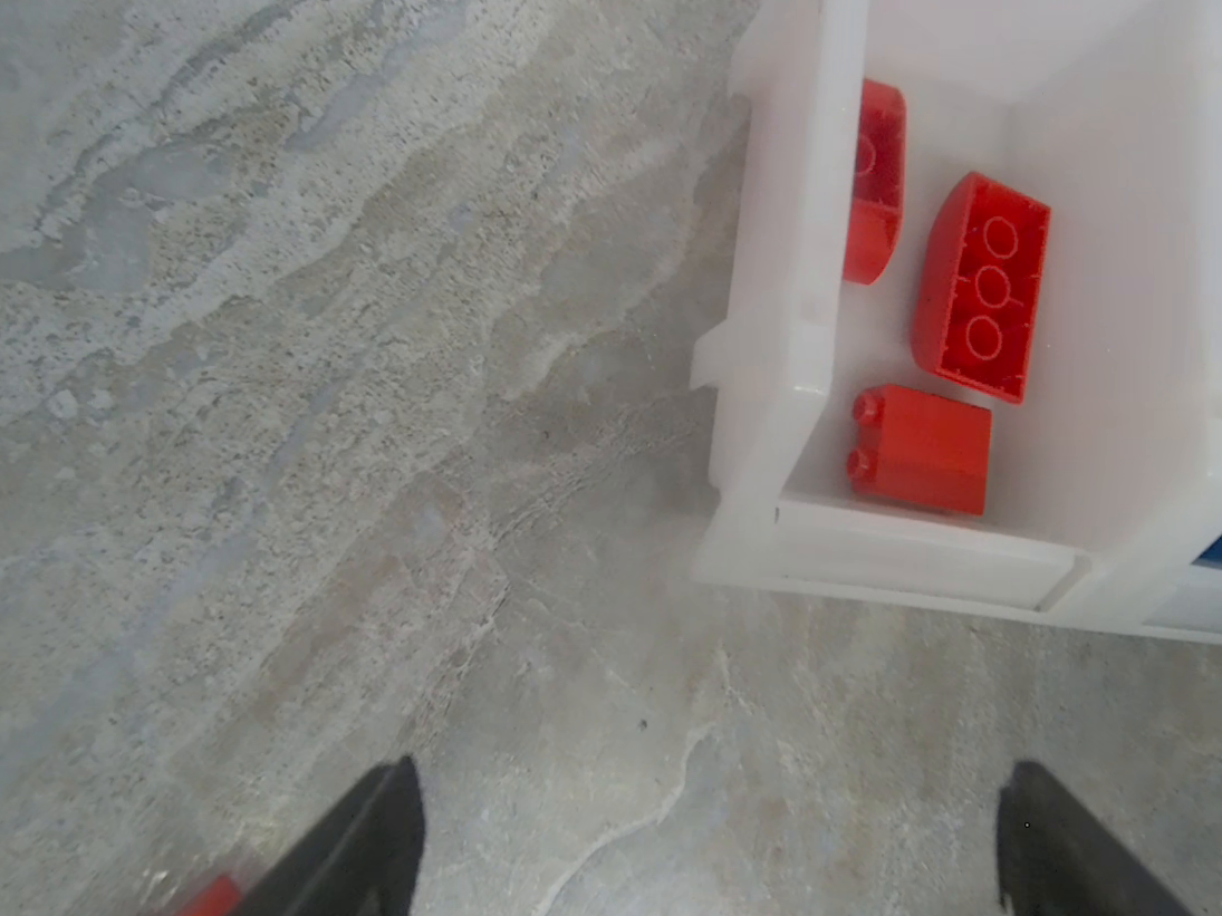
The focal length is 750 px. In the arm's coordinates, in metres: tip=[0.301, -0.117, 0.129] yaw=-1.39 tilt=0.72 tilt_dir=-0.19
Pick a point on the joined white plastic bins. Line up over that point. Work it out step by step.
Joined white plastic bins: pixel (783, 244)
Where the gripper would land: (569, 658)
Offset right in the picture: about 0.036 m
Offset up in the picture: about 0.091 m
Picture right, in the arm's axes = (cos(yaw), sin(yaw)) = (cos(-1.39), sin(-1.39)) = (0.180, -0.984)
Picture up, in the arm's axes = (-sin(yaw), cos(yaw)) = (0.984, 0.180)
Move = offset right * picture right + offset up * picture up = 0.036 * (0.180, -0.984) + 0.091 * (0.984, 0.180) = (0.096, -0.019) m
Target = tip + move = (0.301, -0.117) + (0.096, -0.019) = (0.397, -0.136) m
Distance to move = sqrt(0.096^2 + (-0.019)^2) = 0.098 m
Lined up before the move (within 0.02 m)? 0.098 >= 0.02, so no
